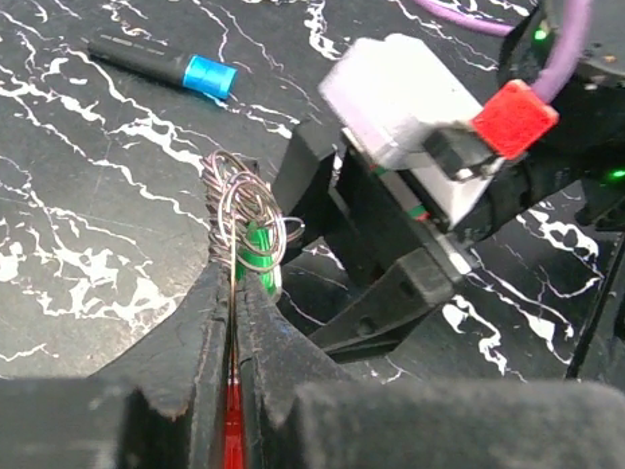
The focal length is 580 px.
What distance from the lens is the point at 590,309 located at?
41.9cm

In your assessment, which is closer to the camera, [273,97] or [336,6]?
[273,97]

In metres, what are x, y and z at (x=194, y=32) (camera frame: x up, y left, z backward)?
(0.153, 0.090, -0.426)

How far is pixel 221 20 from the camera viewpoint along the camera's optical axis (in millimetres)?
438

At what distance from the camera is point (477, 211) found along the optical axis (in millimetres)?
269

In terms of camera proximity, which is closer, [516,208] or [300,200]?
[300,200]

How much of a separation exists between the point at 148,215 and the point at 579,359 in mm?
295

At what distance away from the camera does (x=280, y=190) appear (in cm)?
27.6

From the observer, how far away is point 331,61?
1.477ft

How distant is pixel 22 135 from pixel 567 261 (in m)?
0.382

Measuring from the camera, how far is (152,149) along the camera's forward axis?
37.7 centimetres

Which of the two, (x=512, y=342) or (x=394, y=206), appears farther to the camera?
(x=512, y=342)

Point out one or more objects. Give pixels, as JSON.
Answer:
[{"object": "keyring", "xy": [243, 210]}, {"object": "green key", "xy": [262, 253]}]

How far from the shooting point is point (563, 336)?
405 mm

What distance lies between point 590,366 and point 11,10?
46.9 centimetres

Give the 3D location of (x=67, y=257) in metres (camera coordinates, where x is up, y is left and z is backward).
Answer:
(-0.014, 0.146, -0.333)

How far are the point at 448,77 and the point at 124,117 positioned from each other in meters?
0.256

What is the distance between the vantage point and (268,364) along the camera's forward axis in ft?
0.276
